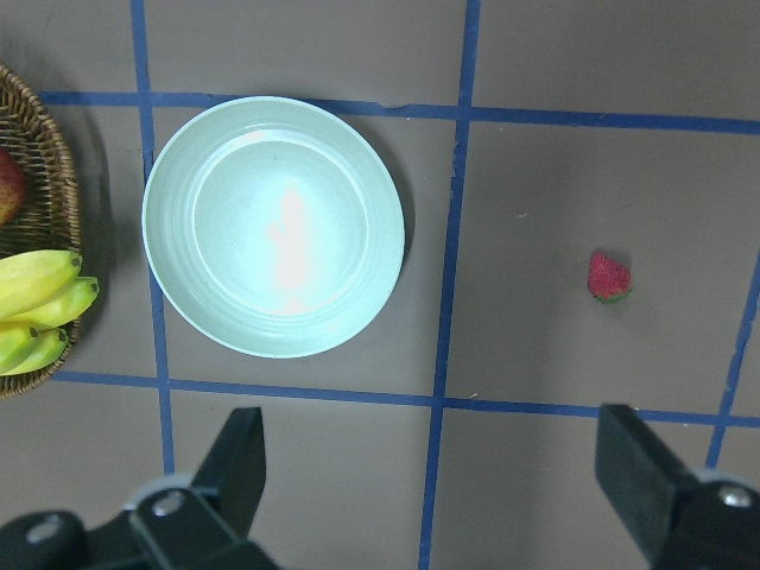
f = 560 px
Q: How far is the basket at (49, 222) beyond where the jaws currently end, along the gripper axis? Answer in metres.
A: 0.281
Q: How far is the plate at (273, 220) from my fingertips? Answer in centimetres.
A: 30.1
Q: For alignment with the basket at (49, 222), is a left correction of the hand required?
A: yes
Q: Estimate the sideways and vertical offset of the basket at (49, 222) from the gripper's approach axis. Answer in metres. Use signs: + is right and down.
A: -0.285, -0.028
